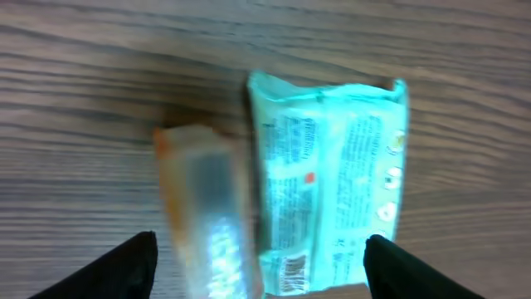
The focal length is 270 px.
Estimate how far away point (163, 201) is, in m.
0.140
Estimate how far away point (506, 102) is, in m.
0.169
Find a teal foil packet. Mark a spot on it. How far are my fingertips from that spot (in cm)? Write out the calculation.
Where the fingertips would meet: at (262, 247), depth ≈ 9.5 cm
Teal foil packet: at (330, 128), depth ≈ 12.2 cm
Forward = object depth - fingertip depth = 12.2 - 9.5 = 2.7 cm
Right of the fingertips ≈ 3.1 cm
Down from the fingertips ≈ -4.4 cm
Distance = √(forward² + right² + down²) = √(2.7² + 3.1² + (-4.4)²) = 6.0 cm
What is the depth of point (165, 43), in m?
0.123
